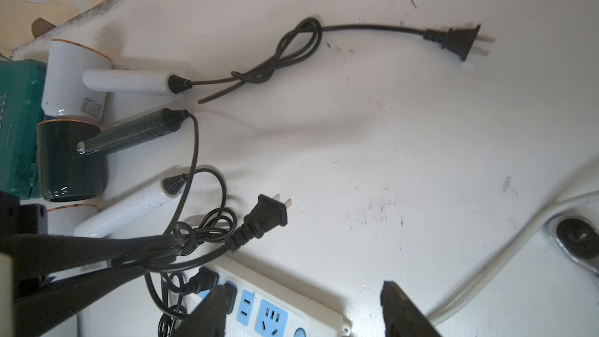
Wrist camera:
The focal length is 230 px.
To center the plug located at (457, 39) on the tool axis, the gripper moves 15 cm right and 9 cm up.
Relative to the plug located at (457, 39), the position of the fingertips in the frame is lower.
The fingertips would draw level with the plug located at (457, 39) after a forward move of 18 cm.
